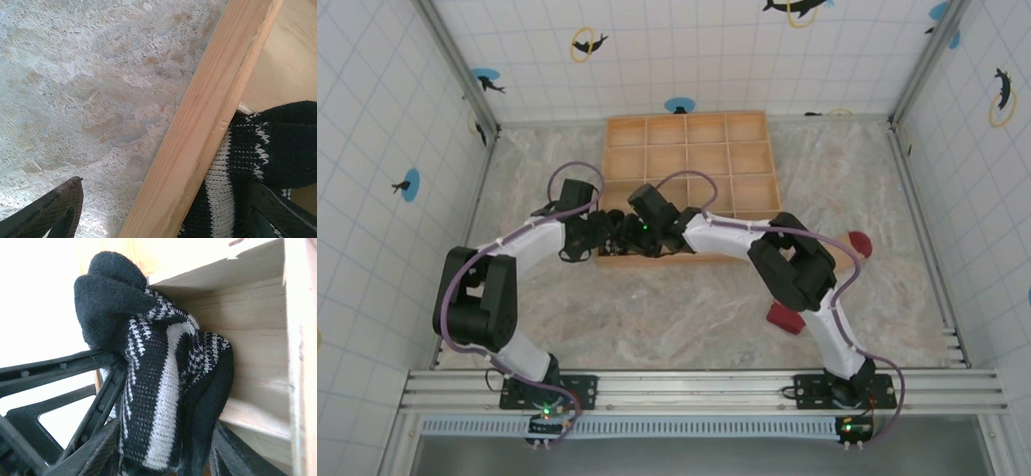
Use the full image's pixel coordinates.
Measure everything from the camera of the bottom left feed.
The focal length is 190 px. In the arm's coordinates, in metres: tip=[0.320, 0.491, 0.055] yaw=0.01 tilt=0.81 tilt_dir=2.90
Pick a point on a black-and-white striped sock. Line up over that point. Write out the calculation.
Black-and-white striped sock: pixel (163, 387)
Going straight down, the gripper lands at: (164, 428)
Offset right in the picture ≈ 0.004 m
Offset up in the picture ≈ 0.024 m
Picture right, in the arm's axes = (cos(yaw), sin(yaw)) = (cos(0.01), sin(0.01)) = (1.000, 0.010)
Picture up, in the arm's axes = (-sin(yaw), cos(yaw)) = (-0.010, 1.000)
Move = offset right × picture right + offset up × picture up = 0.004 × (1.000, 0.010) + 0.024 × (-0.010, 1.000) = (0.004, 0.024) m
Target = tip + move = (0.320, 0.491) + (0.004, 0.024) = (0.324, 0.515) m
Distance to move = √(0.004² + 0.024²) = 0.024 m
Lined up before the move (within 0.02 m)? 0.024 ≥ 0.02, so no
